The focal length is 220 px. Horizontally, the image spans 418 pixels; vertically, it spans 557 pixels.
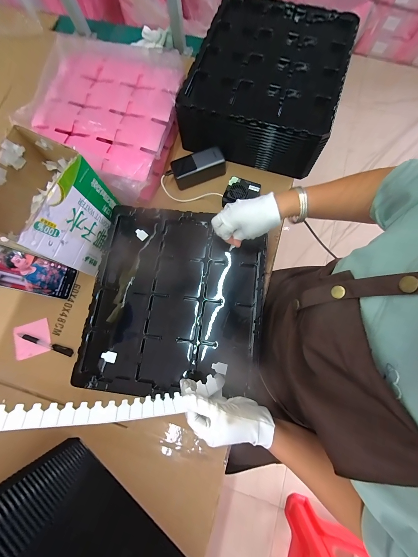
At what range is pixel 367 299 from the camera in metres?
0.252

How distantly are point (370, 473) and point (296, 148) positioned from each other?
56.0 cm

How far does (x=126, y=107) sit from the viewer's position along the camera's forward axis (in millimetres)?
534

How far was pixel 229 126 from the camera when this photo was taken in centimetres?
49.8

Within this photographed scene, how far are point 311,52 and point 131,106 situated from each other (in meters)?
0.437

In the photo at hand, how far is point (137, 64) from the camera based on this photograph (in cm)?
54.5

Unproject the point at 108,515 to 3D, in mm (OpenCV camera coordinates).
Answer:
(-170, 400, 382)

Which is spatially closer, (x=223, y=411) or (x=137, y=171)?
(x=223, y=411)

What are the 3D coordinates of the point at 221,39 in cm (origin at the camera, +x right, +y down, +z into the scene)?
(3.1, -57.1, 53.6)

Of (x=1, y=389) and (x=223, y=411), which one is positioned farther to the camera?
(x=1, y=389)

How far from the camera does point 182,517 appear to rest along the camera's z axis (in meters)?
0.432

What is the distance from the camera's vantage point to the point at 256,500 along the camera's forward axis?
1.039 meters

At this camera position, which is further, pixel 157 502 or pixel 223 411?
pixel 157 502

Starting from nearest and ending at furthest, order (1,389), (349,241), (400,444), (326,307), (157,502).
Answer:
(400,444) → (326,307) → (157,502) → (1,389) → (349,241)

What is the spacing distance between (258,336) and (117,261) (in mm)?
333

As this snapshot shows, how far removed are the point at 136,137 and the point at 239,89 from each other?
25.6 centimetres

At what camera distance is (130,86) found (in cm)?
54.6

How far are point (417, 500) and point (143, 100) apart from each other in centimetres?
78.2

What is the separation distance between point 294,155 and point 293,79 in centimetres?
16.5

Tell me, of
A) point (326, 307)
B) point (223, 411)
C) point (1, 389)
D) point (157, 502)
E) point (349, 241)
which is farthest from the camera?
point (349, 241)

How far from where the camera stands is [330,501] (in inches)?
12.87

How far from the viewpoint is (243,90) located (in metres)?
0.502

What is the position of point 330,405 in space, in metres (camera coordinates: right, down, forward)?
(0.150, 0.156, 0.272)
